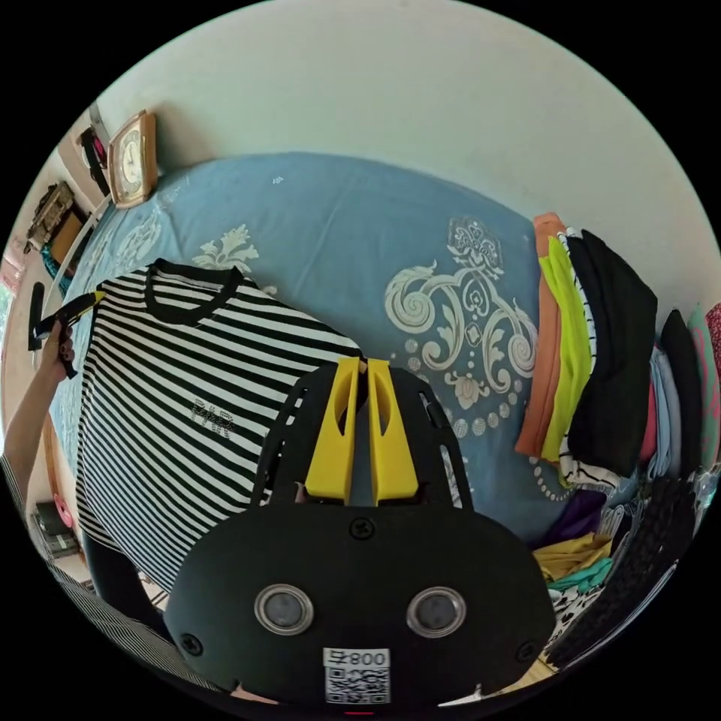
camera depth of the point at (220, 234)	292 millimeters
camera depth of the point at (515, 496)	220 millimeters
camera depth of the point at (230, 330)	253 millimeters
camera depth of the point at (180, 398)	230 millimeters
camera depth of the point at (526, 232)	333 millimeters
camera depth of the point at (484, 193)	355 millimeters
